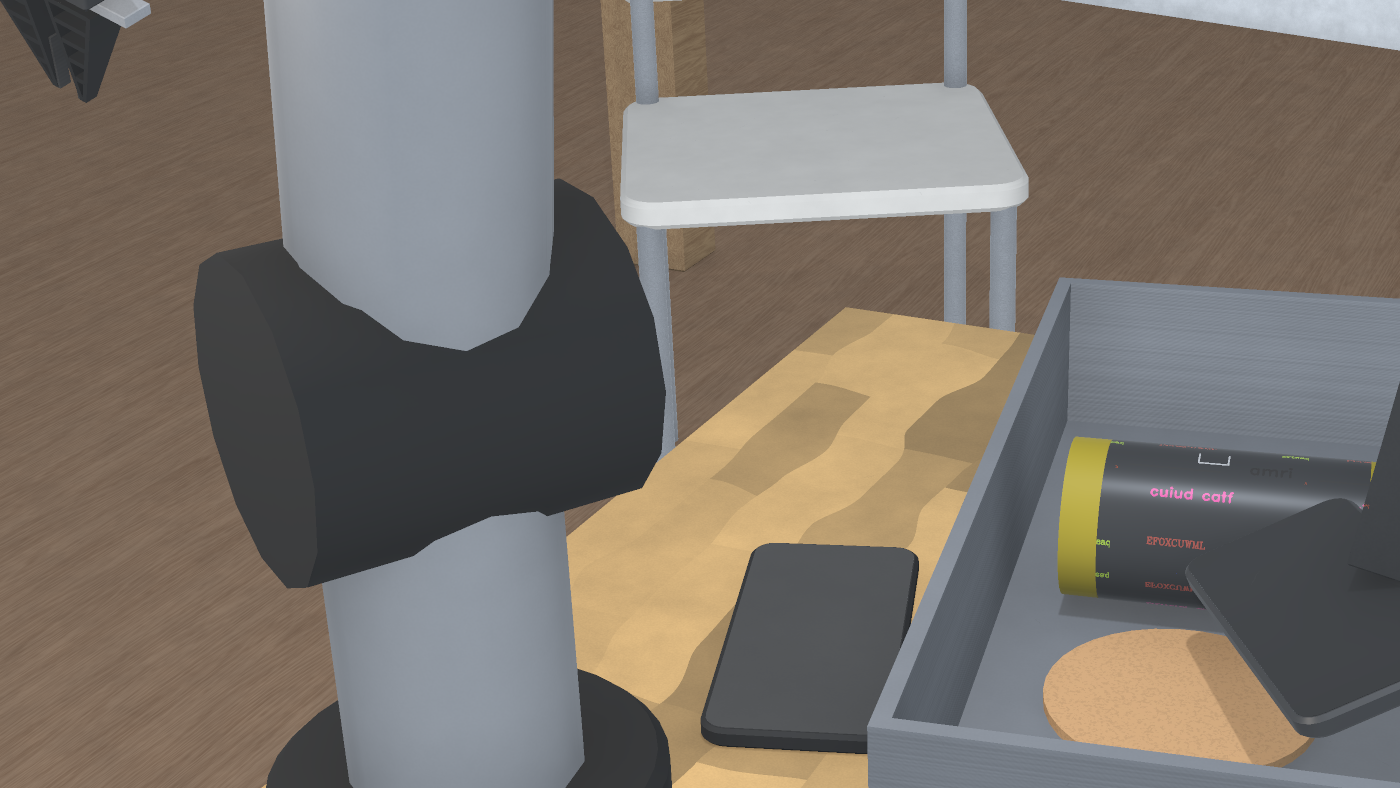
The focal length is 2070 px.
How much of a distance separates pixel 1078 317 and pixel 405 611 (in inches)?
17.82

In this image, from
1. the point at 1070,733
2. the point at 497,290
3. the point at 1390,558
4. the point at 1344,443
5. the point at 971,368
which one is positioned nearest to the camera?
the point at 497,290

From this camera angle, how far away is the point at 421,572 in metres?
0.637

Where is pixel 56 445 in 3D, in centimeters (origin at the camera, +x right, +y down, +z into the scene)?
(-87.4, 7.0, 281.6)

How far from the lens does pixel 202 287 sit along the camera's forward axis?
0.642 metres

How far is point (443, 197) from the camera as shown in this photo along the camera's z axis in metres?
0.578

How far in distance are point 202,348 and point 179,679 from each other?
5.446ft

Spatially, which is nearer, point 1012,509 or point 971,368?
point 1012,509

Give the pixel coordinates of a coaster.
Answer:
(1168,698)

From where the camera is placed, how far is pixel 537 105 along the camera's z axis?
0.588 meters

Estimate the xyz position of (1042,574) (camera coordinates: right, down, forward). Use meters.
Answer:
(0.144, 0.076, 0.874)

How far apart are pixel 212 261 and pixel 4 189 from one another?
349.2 cm

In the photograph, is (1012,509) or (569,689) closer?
(569,689)

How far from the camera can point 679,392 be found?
2879mm

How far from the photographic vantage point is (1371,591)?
71.6 centimetres

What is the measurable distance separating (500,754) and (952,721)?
18.1 centimetres

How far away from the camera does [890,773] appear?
64.9 cm

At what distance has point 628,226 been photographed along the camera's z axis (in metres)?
3.330
